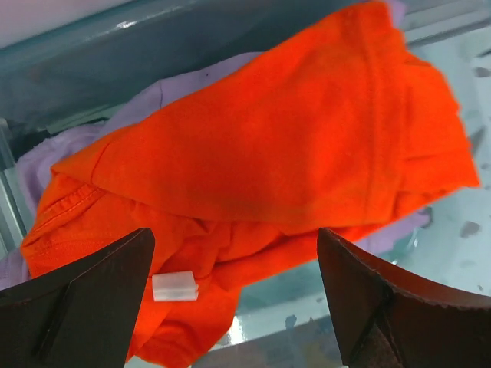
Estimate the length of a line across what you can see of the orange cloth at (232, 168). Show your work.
True size ≈ 13.5 cm
Endpoints: (187, 96), (294, 266)
Size in the image = √((294 − 187)² + (266 − 96)²) = 201 px
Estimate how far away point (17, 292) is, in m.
0.074
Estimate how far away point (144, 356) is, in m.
0.229
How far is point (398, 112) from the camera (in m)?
0.163
